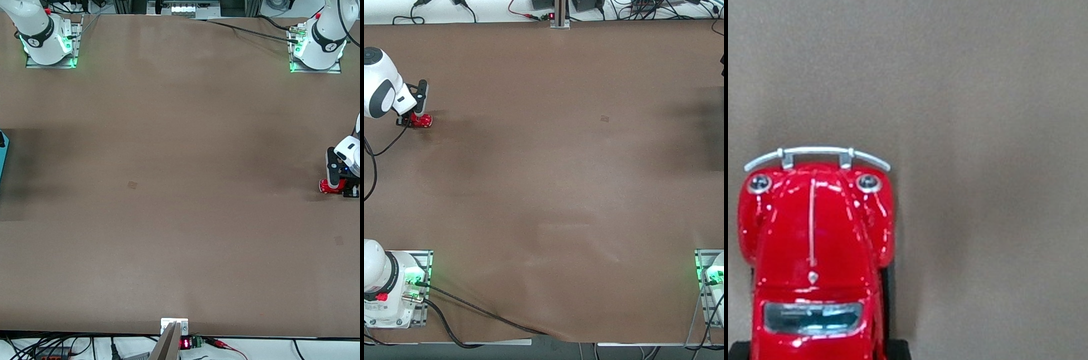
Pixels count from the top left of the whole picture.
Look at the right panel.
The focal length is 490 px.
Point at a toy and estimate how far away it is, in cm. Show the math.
Position in the image: (813, 316)
Opposite edges: (753, 312), (887, 312)
Apparent size = 887 - 753 = 134 px
Real size ≈ 3.8 cm
Depth = focal length * real size / apparent size = 490 * 3.8 / 134 = 13.9 cm
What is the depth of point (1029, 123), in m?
0.150
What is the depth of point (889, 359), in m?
0.145
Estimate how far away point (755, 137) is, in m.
0.153
